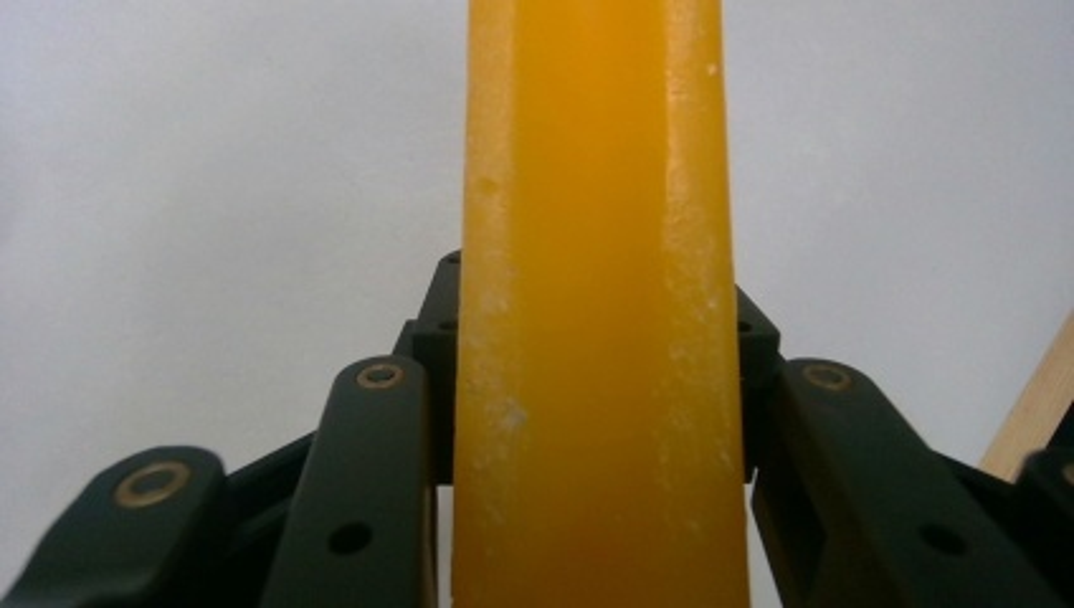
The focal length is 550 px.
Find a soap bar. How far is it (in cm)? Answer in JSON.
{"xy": [601, 518], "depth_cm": 6.8}
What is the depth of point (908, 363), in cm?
18.5
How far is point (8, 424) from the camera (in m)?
0.149
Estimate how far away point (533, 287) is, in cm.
7.4
